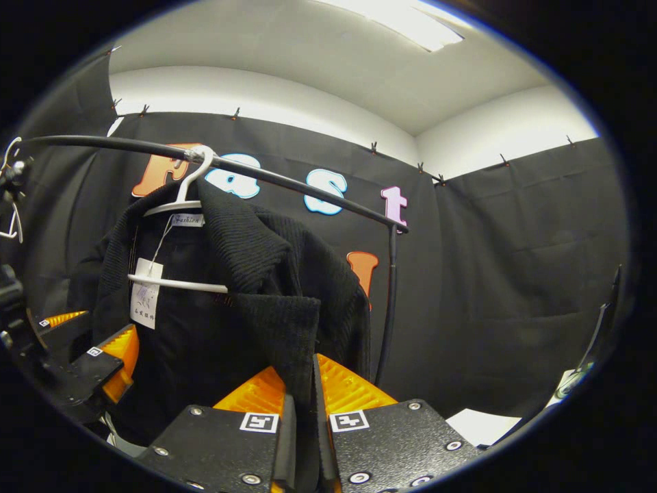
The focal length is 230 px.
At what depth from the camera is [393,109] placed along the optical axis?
74.31 inches

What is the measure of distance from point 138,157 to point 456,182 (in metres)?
1.812

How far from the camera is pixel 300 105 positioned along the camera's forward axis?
5.132ft

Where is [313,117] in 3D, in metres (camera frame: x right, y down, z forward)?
(-0.091, -1.288, 1.615)

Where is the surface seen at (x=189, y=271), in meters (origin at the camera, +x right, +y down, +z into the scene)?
(-0.156, 0.032, 0.209)

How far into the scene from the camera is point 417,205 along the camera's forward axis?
3.857 ft

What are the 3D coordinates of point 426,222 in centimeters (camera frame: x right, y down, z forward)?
(57.7, -16.1, 118.2)

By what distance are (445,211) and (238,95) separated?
185.9 cm

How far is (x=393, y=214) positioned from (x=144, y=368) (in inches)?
44.36

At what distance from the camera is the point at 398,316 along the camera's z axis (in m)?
0.970

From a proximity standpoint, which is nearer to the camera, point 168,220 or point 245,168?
point 168,220

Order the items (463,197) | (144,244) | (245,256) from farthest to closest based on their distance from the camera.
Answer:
(463,197), (144,244), (245,256)

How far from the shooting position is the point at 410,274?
104.8 cm

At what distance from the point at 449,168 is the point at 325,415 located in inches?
89.95

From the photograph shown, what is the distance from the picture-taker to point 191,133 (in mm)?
739

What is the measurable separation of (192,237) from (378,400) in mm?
245

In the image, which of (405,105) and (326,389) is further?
(405,105)

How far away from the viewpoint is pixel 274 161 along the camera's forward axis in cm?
86.8

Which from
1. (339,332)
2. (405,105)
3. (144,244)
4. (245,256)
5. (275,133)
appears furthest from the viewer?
(405,105)

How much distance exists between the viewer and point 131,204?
1.990ft

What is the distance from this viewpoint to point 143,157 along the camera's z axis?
63.4 cm

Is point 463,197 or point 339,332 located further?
point 463,197

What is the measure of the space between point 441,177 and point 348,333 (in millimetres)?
1569
